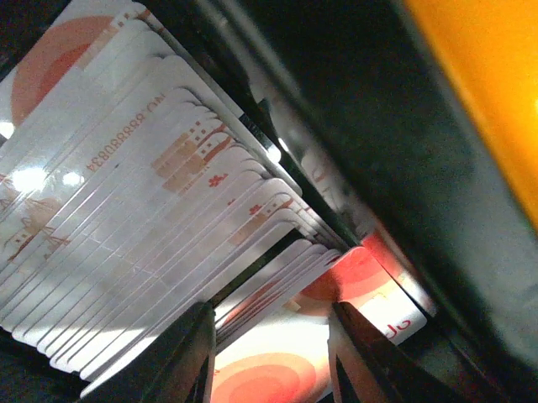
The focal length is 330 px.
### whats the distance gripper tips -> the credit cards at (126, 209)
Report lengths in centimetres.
My estimate: 5.1 cm.

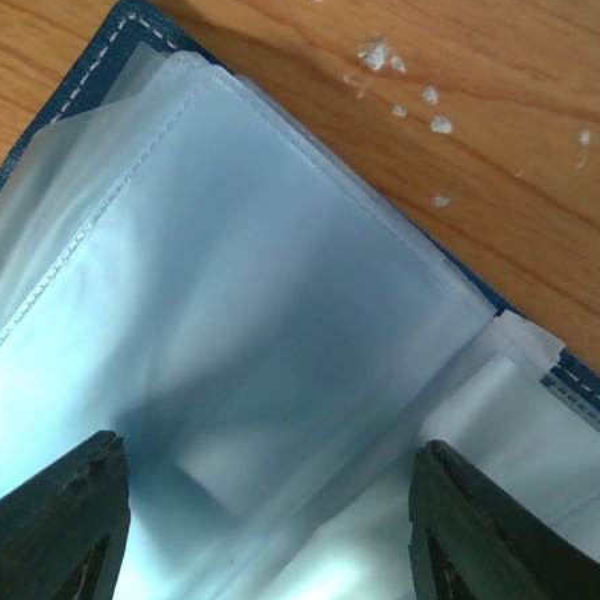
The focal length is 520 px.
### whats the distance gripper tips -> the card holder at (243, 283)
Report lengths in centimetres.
My estimate: 3.3 cm.

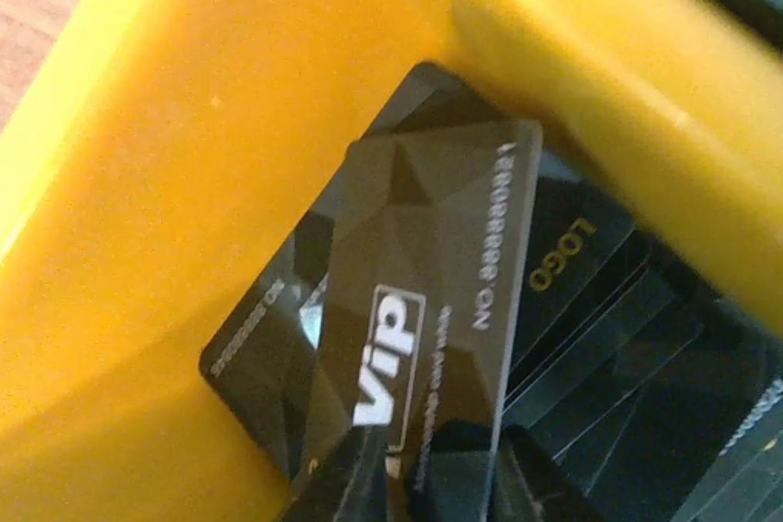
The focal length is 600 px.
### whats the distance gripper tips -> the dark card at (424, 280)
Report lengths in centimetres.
My estimate: 3.0 cm.

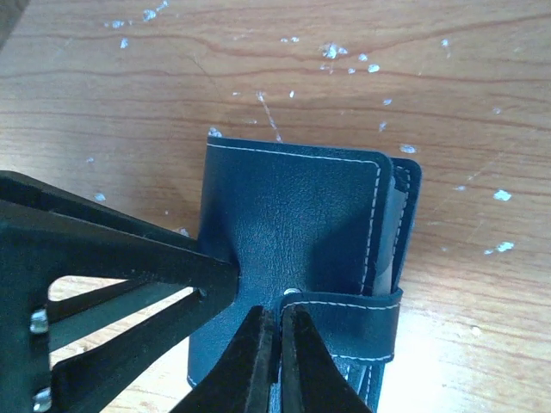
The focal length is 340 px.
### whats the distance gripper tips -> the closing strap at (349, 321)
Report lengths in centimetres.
My estimate: 2.1 cm.

